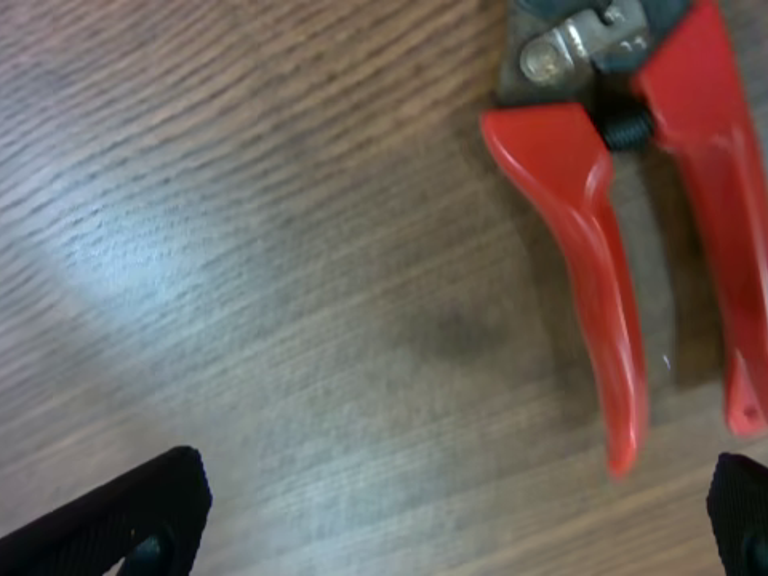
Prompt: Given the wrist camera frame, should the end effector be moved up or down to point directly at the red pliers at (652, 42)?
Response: up

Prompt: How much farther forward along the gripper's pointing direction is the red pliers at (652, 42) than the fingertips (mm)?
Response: ~42 millimeters

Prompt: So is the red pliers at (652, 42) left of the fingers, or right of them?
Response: right

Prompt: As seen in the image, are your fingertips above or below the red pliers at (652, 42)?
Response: below

